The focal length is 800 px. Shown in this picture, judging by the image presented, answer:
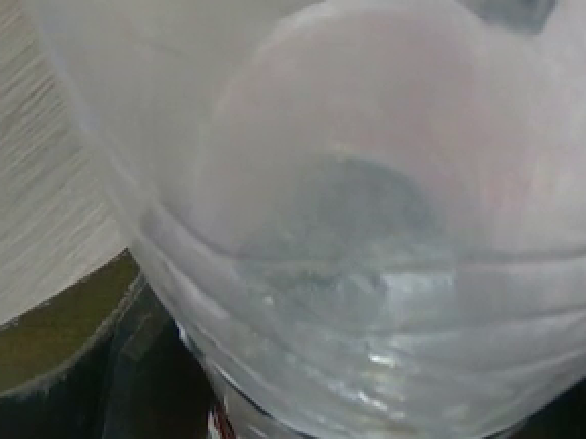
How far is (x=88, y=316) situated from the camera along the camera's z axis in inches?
3.72

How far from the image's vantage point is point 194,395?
12.3cm

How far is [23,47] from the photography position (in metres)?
0.406

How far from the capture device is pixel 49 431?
2.69 inches

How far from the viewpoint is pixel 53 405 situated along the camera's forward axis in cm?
7.0

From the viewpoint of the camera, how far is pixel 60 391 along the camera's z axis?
0.235 feet
